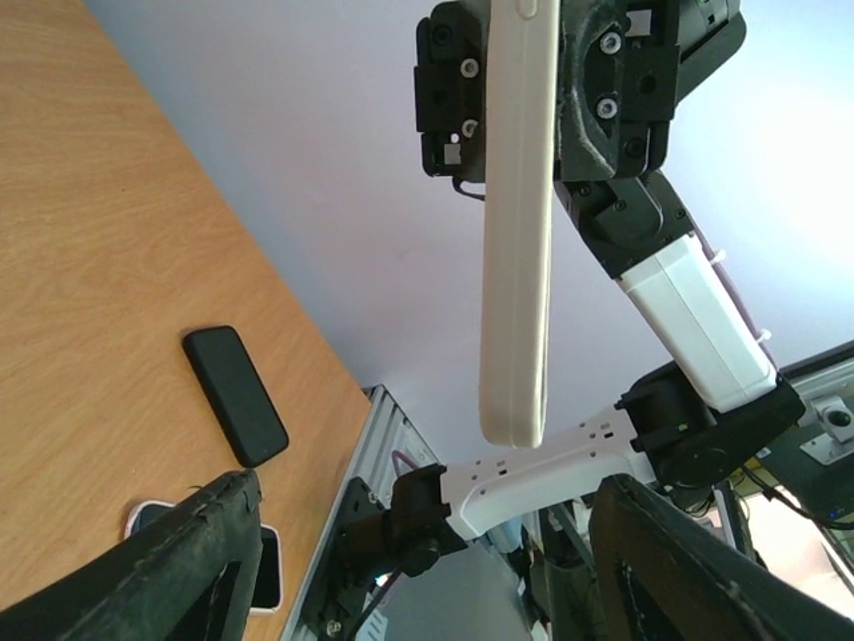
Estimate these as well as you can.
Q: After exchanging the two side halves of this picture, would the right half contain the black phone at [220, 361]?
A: yes
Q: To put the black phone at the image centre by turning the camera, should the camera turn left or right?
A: left
